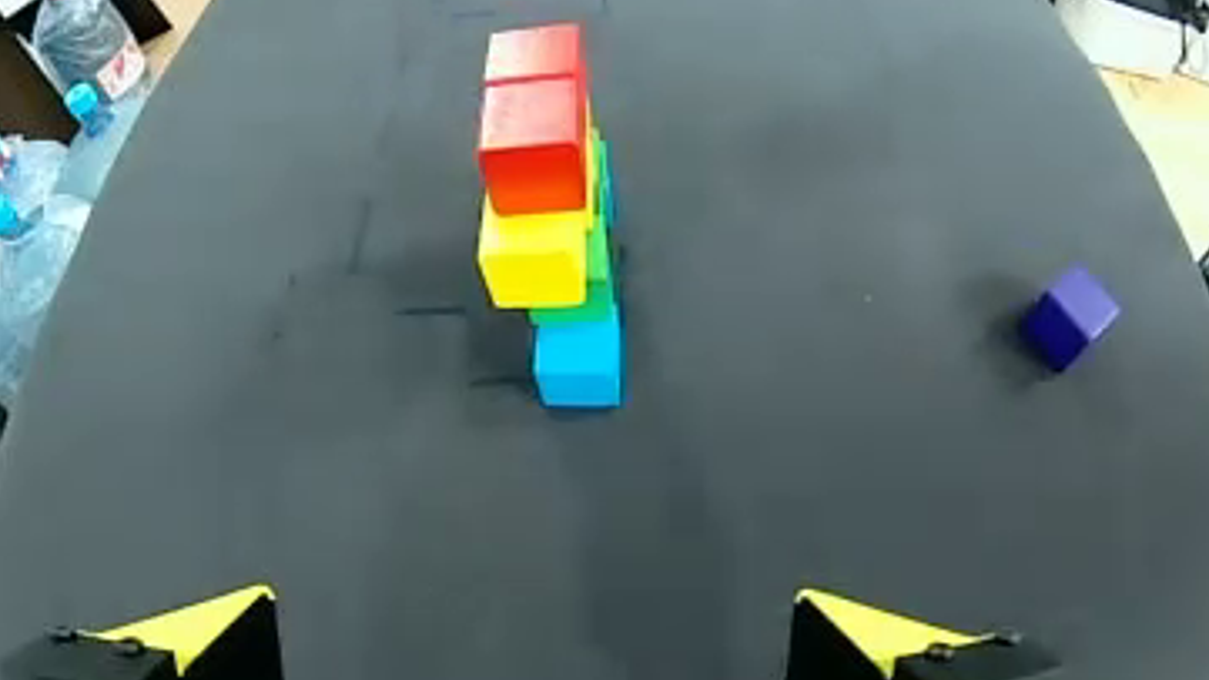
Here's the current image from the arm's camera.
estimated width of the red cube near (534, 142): 3.1 cm
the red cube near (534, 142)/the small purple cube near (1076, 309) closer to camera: the red cube
